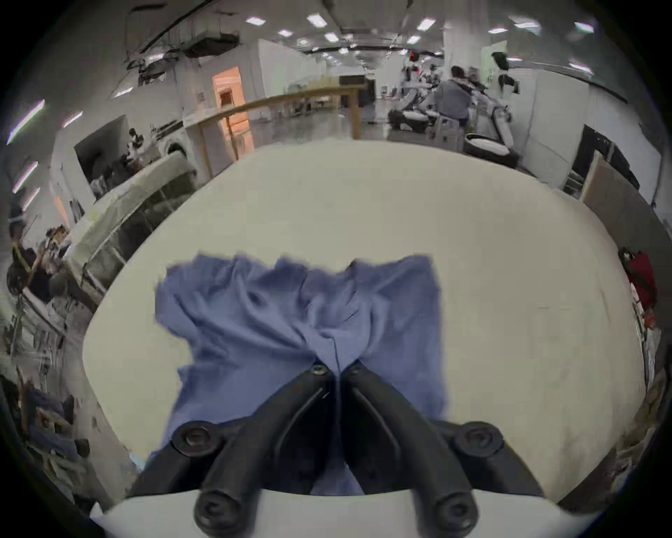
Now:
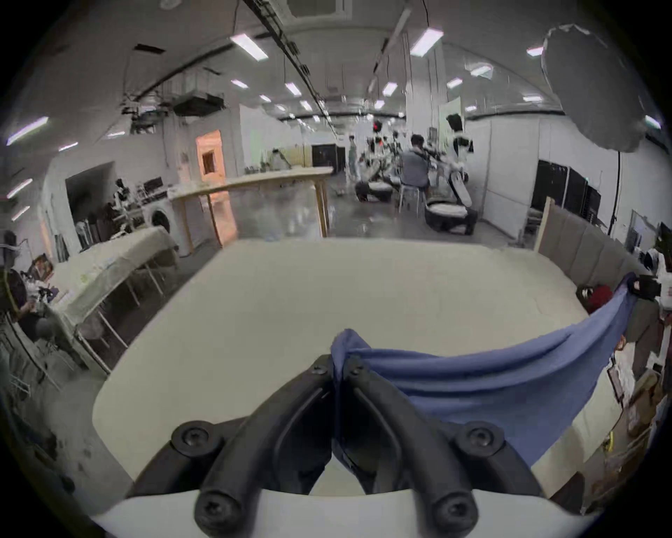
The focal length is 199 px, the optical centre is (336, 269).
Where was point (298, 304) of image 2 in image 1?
[333, 188]
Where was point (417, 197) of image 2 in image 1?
[455, 130]
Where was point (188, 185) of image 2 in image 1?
[205, 113]
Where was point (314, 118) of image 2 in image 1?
[341, 50]
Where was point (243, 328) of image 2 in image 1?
[263, 213]
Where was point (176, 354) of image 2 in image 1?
[177, 252]
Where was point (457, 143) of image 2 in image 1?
[502, 80]
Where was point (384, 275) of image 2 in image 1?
[434, 173]
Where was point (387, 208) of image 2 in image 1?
[421, 138]
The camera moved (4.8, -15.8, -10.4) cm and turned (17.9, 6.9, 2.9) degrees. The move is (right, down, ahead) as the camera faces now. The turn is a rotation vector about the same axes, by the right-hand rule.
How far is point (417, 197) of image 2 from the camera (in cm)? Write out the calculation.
Same point in image 1: (455, 130)
Lens distortion: too large to triangulate
Depth ~ 280.7 cm
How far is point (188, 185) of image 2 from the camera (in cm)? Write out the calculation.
Same point in image 1: (205, 113)
Lens distortion: too large to triangulate
Depth ~ 180.8 cm
